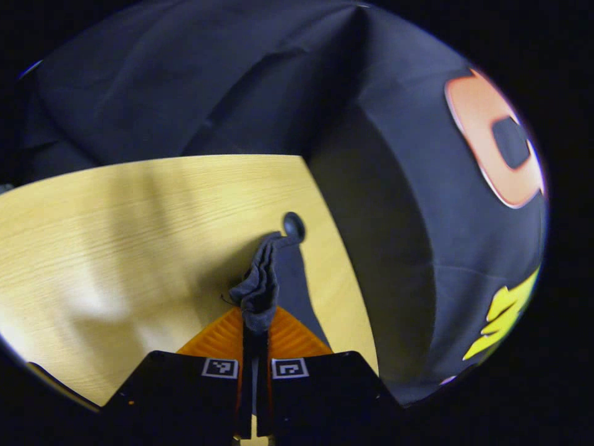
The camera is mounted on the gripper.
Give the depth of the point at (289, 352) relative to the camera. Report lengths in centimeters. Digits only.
7.9
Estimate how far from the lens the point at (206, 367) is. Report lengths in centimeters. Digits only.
5.2
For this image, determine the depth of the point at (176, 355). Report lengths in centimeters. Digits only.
5.4
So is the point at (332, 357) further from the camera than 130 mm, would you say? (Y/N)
N
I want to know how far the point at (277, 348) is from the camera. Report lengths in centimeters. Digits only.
8.2
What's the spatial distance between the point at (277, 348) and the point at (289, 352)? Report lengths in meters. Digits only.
0.007
